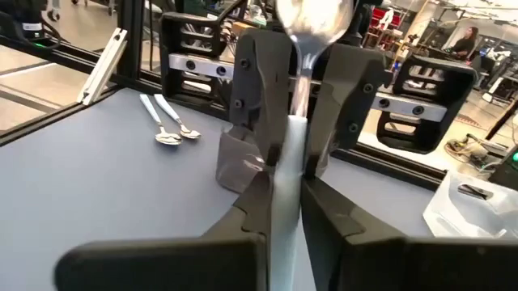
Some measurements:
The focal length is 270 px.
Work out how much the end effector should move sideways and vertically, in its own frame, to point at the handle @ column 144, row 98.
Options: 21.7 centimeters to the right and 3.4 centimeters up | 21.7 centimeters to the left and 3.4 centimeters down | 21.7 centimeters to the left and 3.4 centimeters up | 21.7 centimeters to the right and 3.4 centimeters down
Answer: 21.7 centimeters to the left and 3.4 centimeters down
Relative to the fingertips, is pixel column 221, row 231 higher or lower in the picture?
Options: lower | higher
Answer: lower
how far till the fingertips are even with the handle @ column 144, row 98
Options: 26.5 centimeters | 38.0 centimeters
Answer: 38.0 centimeters
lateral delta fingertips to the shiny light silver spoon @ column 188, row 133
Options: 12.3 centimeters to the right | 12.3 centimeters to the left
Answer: 12.3 centimeters to the left
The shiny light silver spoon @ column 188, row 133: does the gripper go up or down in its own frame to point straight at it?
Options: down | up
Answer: down
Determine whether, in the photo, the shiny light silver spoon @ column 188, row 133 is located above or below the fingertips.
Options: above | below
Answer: above
